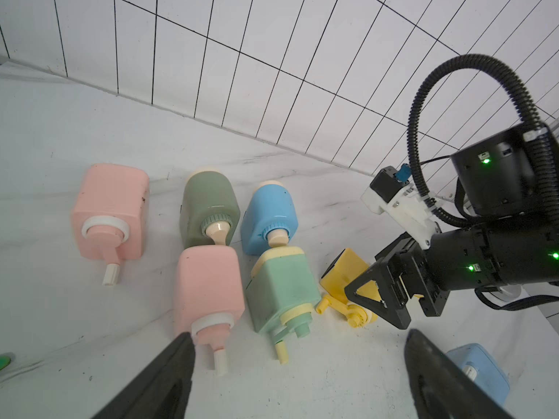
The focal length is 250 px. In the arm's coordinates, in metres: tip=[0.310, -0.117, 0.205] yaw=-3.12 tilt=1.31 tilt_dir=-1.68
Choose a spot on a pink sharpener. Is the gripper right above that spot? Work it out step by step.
Pink sharpener: pixel (207, 289)
Going straight down, the gripper lands at: (195, 418)
Gap right in the picture: about -0.022 m (as if seen from straight overhead; perspective puts the point's pixel right of the landing spot)
Gap up in the picture: about 0.071 m
Picture right, in the arm's axes = (cos(yaw), sin(yaw)) = (cos(-3.12), sin(-3.12)) = (-1.000, -0.022)
Picture up, in the arm's axes = (-sin(yaw), cos(yaw)) = (0.022, -1.000)
Move = gap right * picture right + gap up * picture up = -0.022 * (-1.000, -0.022) + 0.071 * (0.022, -1.000) = (0.024, -0.071) m
New position = tip + move = (0.310, -0.117) + (0.024, -0.071) = (0.334, -0.188) m
Length of the move = sqrt(0.024^2 + (-0.071)^2) = 0.075 m
Lined up (within 0.02 m)? 0.075 >= 0.02, so no
